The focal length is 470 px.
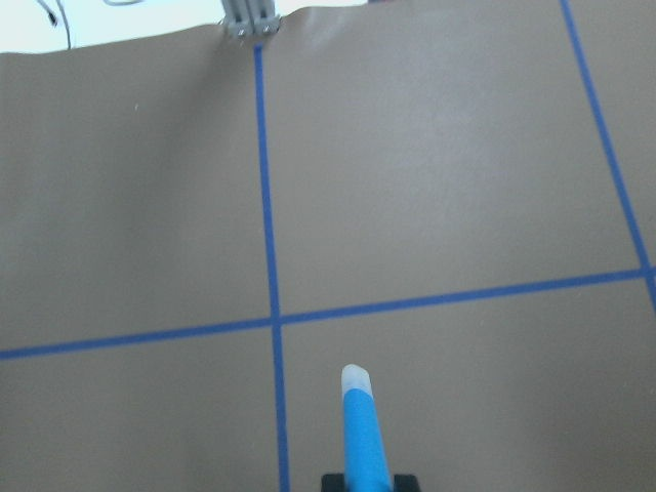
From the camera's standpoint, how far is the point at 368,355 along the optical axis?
1.604 ft

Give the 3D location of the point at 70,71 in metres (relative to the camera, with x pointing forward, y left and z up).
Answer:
(0.638, 0.349, 0.234)

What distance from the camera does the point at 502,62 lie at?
1.946 ft

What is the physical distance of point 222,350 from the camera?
0.502m

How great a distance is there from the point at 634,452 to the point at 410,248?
11.29 inches

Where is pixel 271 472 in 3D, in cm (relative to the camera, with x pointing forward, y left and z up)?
(45.9, 5.6, -22.1)

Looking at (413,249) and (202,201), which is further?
(202,201)

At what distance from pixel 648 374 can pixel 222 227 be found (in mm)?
470

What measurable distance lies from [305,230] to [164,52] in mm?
325

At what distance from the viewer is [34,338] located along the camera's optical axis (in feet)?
1.709

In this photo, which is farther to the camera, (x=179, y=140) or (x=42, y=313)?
(x=179, y=140)

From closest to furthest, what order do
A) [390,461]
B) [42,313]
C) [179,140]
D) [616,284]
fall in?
[390,461] → [616,284] → [42,313] → [179,140]

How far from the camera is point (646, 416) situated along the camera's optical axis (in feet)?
1.482

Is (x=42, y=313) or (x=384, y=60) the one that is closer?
(x=42, y=313)

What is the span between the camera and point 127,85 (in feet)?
2.045

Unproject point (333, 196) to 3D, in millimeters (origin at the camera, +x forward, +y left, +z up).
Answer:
(551, -6, 56)

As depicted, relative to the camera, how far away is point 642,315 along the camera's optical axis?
1.584ft

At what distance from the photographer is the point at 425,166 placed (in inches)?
21.86

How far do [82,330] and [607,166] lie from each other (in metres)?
0.617

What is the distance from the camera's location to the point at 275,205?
0.552 metres

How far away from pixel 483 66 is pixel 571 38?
0.119 meters

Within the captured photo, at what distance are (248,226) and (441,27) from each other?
0.362 meters

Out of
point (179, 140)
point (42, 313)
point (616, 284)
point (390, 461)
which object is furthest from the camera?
point (179, 140)
